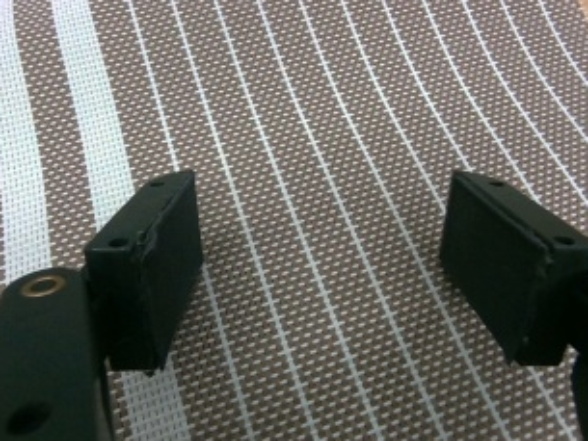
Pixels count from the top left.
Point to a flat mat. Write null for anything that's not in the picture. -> (324, 133)
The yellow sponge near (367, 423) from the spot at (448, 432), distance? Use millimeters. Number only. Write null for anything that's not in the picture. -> null
